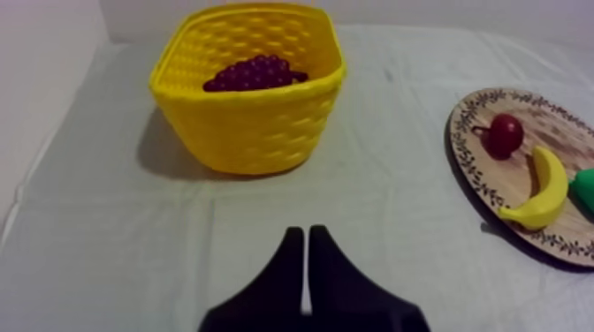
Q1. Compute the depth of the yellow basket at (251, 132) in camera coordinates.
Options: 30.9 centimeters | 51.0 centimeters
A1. 30.9 centimeters

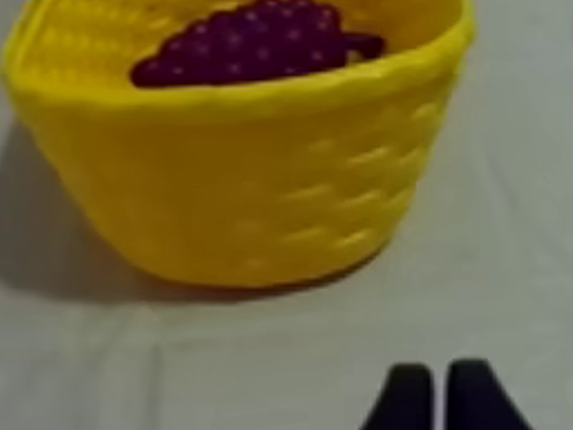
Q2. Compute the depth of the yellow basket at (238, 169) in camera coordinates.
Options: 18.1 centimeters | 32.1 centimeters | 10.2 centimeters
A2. 32.1 centimeters

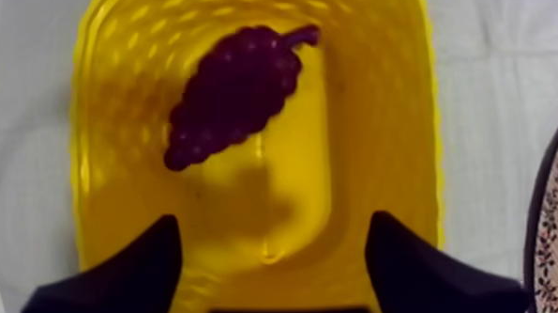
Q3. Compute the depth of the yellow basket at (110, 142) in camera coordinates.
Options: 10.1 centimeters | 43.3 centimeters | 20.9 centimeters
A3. 20.9 centimeters

